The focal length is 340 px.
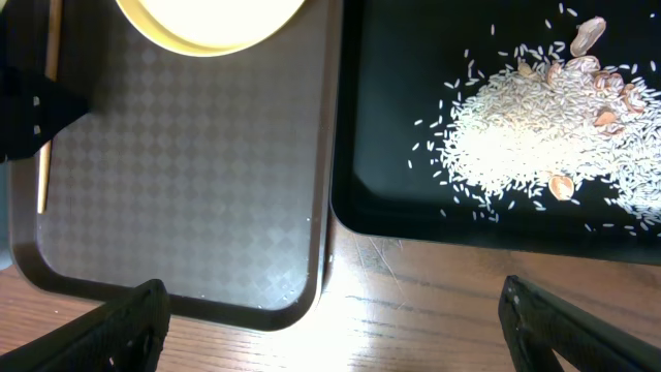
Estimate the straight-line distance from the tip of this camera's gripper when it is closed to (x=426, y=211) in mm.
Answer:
180

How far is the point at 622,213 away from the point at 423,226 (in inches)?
5.38

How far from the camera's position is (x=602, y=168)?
231 millimetres

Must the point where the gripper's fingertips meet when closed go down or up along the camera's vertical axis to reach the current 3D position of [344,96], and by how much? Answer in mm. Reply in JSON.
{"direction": "up", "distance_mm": 101}

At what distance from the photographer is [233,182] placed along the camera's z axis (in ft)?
0.924

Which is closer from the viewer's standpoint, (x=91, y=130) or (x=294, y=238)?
(x=294, y=238)

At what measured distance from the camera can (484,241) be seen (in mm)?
231

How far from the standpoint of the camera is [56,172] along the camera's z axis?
1.023 feet

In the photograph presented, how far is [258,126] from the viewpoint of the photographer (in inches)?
10.78

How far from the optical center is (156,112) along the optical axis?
11.37 inches

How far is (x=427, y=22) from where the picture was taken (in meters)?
0.245

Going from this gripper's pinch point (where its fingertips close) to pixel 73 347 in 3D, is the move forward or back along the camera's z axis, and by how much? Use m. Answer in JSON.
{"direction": "back", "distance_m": 0.032}

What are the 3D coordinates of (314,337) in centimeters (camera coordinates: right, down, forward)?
(-1.1, 12.9, 28.3)

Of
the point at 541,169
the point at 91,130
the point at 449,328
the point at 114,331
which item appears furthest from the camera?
the point at 91,130

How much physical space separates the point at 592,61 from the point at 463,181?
0.116 metres

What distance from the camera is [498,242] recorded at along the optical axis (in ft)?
0.753

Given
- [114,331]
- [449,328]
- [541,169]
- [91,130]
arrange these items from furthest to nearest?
[91,130], [449,328], [541,169], [114,331]

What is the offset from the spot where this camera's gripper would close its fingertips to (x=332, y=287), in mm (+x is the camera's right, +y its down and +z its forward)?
(4, 50, 182)

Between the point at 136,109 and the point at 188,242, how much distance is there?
0.411ft

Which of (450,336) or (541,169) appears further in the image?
(450,336)

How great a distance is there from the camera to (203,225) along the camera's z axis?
0.291 metres

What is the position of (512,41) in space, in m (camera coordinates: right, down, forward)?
(0.131, -0.101, 0.235)

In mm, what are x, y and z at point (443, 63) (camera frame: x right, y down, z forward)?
(85, -89, 245)

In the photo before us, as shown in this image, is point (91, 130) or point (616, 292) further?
point (91, 130)

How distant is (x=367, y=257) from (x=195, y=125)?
0.181 metres

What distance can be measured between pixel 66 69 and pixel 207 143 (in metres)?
0.152

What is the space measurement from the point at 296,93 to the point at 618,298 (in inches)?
11.11
